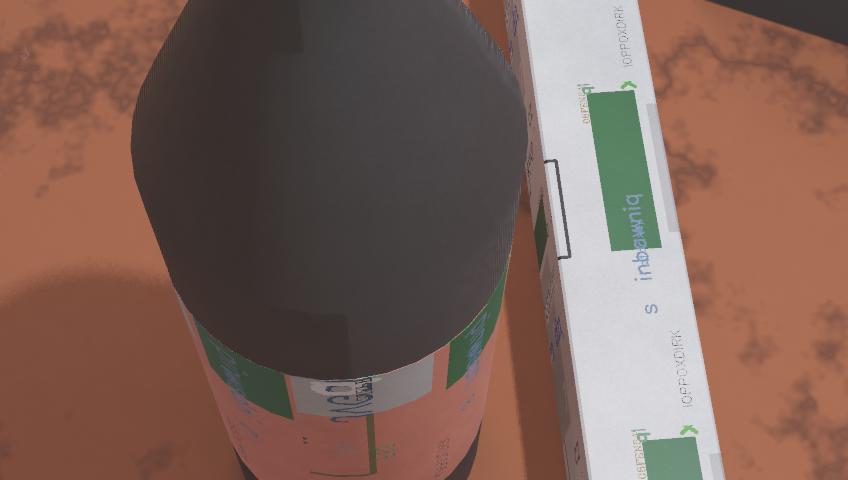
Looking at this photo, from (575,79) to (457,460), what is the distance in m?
0.13

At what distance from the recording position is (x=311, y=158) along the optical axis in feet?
0.75

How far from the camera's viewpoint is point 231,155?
0.23 meters

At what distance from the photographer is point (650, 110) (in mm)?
436

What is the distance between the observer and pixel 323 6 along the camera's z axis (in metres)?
0.20

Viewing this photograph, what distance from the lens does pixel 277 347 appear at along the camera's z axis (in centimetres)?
27.1

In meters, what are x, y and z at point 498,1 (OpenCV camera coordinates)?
(0.027, -0.086, 0.504)

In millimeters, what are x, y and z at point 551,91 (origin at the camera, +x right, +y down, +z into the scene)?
(40, -47, 438)

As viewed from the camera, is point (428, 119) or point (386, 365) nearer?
point (428, 119)

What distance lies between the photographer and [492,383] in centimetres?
44.2

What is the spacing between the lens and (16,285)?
1.490ft

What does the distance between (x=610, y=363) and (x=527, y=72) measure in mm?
105

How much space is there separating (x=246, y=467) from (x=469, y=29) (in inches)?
7.41

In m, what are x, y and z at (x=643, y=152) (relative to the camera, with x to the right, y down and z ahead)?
(0.068, -0.027, 0.429)

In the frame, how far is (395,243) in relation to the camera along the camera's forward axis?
24.3 cm

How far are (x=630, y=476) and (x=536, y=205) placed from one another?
0.342ft

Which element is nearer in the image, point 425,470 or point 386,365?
point 386,365

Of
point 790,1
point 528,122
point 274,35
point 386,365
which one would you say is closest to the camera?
point 274,35

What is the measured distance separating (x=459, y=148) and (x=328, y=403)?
8.0cm

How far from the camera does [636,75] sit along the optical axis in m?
0.44

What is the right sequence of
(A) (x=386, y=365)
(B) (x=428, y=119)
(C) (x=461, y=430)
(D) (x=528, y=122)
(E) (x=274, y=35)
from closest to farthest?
(E) (x=274, y=35) → (B) (x=428, y=119) → (A) (x=386, y=365) → (C) (x=461, y=430) → (D) (x=528, y=122)

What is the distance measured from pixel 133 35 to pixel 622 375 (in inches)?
8.58

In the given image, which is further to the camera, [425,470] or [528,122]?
[528,122]
